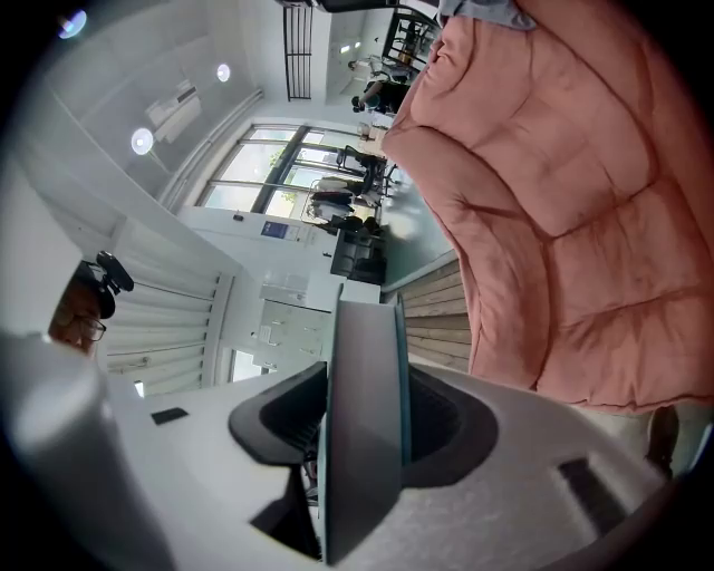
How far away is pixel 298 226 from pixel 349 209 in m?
1.04

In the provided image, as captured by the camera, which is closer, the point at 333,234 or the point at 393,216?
the point at 393,216

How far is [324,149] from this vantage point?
3.83m

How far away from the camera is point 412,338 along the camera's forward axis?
1547 mm

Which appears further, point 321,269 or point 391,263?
point 321,269

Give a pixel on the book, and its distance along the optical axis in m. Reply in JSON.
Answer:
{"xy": [363, 413], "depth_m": 0.072}

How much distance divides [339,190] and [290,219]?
1.10 meters

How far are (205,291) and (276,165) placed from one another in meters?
3.40

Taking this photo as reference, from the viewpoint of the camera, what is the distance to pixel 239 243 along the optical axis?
2759 mm

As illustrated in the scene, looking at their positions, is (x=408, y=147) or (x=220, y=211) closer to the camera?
(x=408, y=147)

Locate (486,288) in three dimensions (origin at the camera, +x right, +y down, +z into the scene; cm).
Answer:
(29.4, 1.1, 33.5)

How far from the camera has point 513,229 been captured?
1.032ft

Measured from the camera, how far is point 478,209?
361 millimetres

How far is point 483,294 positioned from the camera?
0.34 metres

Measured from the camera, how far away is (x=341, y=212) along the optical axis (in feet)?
9.87

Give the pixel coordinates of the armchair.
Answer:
(569, 212)

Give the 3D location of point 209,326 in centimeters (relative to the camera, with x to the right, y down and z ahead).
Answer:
(-258.3, 73.8, 230.0)

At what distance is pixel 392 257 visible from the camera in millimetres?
2341

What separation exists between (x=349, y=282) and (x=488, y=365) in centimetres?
224.3
